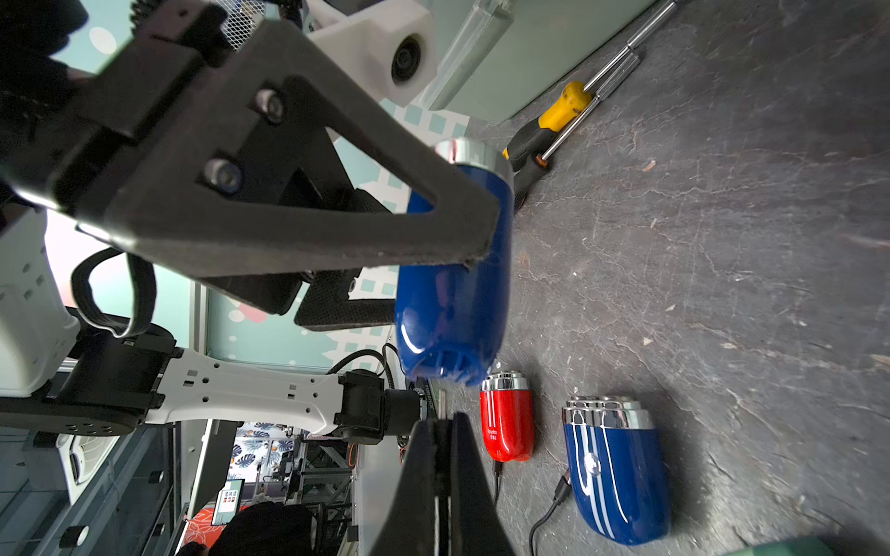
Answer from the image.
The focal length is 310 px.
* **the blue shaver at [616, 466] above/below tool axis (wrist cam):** down by 8.1 cm
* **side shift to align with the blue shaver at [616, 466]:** right by 9.9 cm
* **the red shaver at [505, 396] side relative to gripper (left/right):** right
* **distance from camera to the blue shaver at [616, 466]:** 17.3 cm
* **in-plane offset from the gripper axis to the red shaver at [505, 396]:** right by 5.8 cm and down by 12.9 cm
